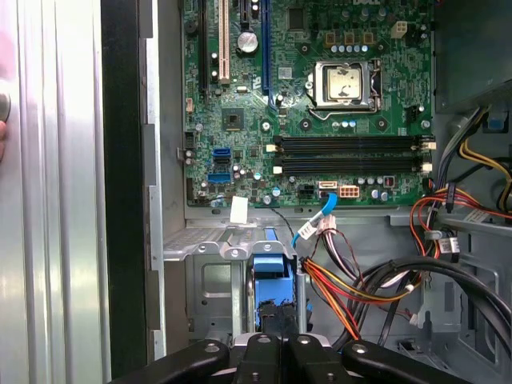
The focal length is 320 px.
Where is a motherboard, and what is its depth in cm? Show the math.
Location: (306, 98)
Endpoints: (185, 103), (430, 103)
Apparent size = 430 - 185 = 245 px
True size ~ 24.6 cm
Distance from the camera = focal length * true size / apparent size = 320 * 24.6 / 245 = 32.1 cm
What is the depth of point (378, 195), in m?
0.314
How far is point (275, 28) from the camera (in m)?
0.314
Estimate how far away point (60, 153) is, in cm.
33.7
